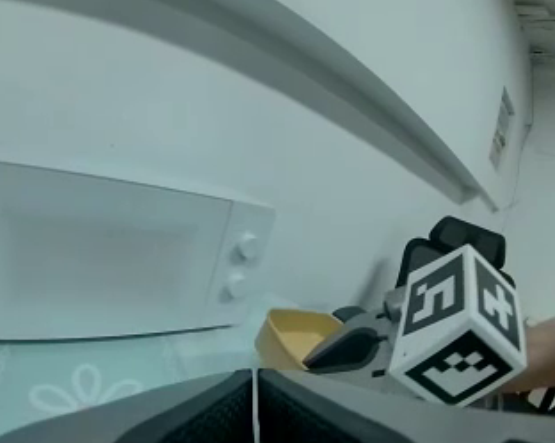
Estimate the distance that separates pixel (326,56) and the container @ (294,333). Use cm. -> My estimate is 80.8 centimetres.
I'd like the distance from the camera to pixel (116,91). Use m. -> 0.555 metres from the camera.
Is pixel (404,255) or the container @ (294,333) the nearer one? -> That would be the container @ (294,333).
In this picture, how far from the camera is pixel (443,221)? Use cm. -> 119.6 centimetres from the camera.
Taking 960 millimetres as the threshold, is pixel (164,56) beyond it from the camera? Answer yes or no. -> No.
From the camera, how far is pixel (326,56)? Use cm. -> Pixel (326,56) sits about 78.2 centimetres away.
